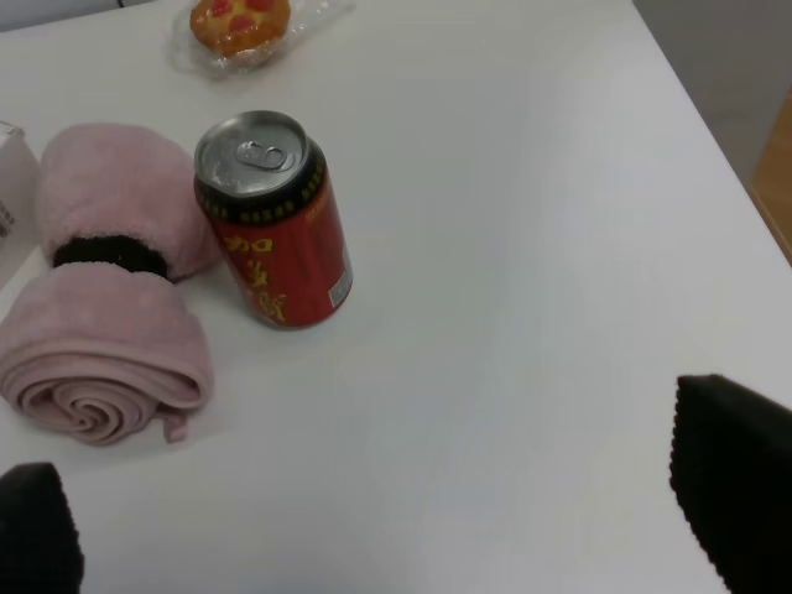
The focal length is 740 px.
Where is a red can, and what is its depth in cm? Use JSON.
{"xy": [262, 180], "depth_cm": 30.8}
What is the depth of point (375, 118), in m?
0.504
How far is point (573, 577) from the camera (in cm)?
31.5
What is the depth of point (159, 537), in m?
0.337
